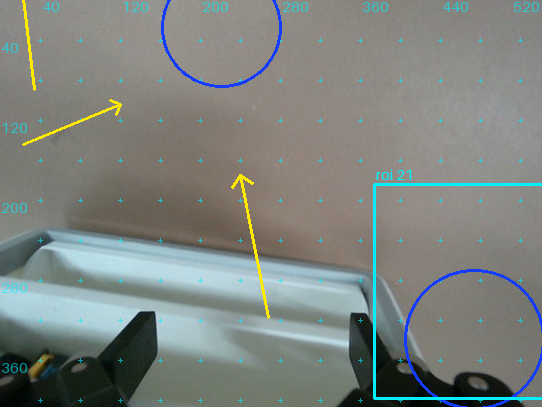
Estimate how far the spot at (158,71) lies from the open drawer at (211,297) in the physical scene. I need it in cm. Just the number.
17.2

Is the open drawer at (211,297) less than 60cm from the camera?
Yes.

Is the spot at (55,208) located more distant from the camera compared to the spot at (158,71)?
Yes.

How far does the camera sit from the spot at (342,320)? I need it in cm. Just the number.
24.4

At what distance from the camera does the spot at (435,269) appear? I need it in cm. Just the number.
25.2

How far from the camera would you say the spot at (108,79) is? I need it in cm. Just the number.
24.0

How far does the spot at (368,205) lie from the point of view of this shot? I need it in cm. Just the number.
24.4

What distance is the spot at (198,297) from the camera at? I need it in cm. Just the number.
25.4

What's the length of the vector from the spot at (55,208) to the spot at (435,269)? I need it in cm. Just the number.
31.5

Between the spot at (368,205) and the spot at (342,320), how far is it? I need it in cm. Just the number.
8.7

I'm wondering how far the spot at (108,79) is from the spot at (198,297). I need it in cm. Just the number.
17.6

